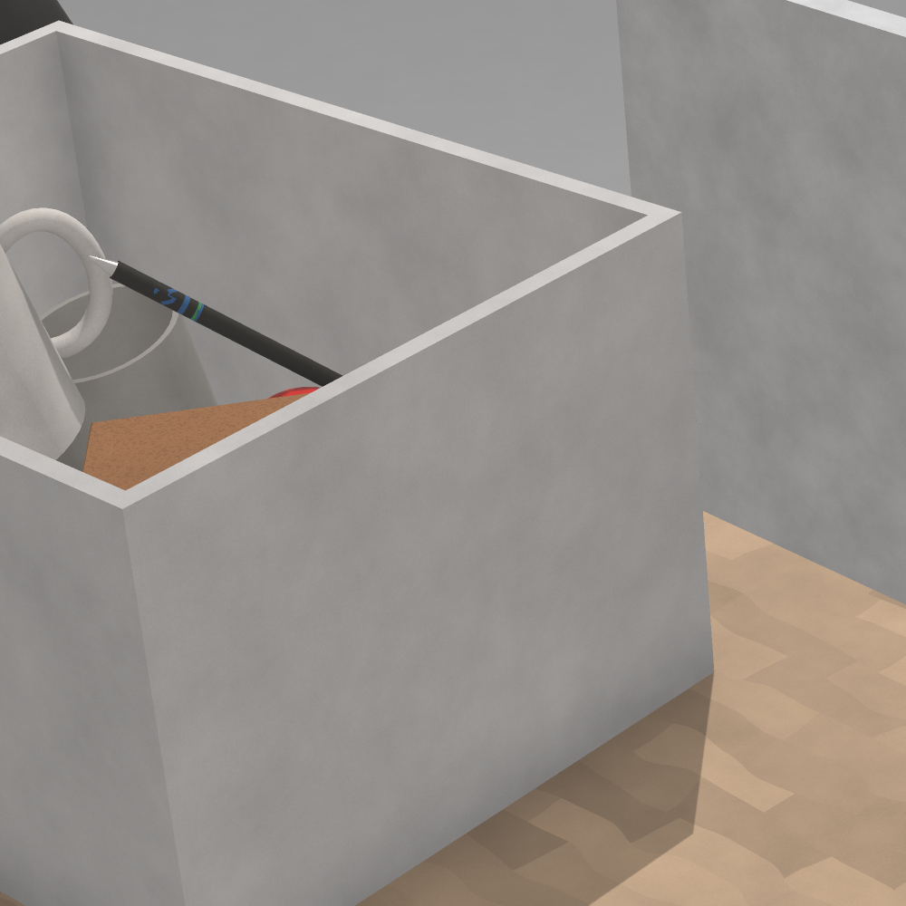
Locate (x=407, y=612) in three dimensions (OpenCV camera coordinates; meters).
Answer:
(-0.018, 0.062, 1.400)

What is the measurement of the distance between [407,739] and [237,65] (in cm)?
327.9

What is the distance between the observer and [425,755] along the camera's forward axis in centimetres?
143.2

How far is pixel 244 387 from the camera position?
170.9 centimetres

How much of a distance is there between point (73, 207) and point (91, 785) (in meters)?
0.448

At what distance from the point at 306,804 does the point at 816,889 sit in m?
0.204

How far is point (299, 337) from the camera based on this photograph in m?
1.660

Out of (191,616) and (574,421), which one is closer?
(191,616)

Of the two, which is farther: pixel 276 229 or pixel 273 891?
pixel 276 229

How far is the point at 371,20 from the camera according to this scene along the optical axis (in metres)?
4.729

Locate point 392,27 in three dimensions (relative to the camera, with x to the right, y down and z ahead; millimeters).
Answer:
(-79, -559, 4698)

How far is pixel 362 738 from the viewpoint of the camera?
1.402 metres

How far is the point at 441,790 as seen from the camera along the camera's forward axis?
4.742 feet

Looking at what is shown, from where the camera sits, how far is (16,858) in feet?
4.717

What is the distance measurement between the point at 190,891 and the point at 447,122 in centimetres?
309.7

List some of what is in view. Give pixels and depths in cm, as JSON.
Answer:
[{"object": "pen", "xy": [216, 322], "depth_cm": 150.3}]

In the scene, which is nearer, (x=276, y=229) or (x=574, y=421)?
(x=574, y=421)

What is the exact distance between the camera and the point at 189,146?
5.452 ft
